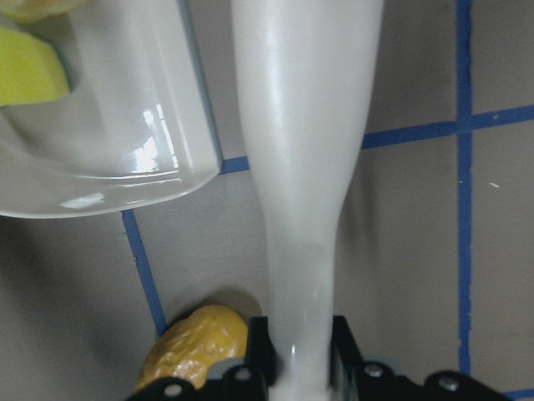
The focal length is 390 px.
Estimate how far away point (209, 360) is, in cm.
27.0
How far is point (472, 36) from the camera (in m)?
0.237
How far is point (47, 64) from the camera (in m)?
0.226
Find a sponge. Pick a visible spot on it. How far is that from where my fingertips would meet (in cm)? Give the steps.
Where the fingertips would meet: at (298, 343), depth ≈ 16.0 cm
Sponge: at (32, 73), depth ≈ 21.8 cm
Forward = object depth - fingertip depth = 21.8 - 16.0 = 5.8 cm
Right of the fingertips ≈ -14.7 cm
Down from the fingertips ≈ -13.1 cm
Distance = √(forward² + right² + down²) = √(5.8² + (-14.7)² + (-13.1)²) = 20.5 cm
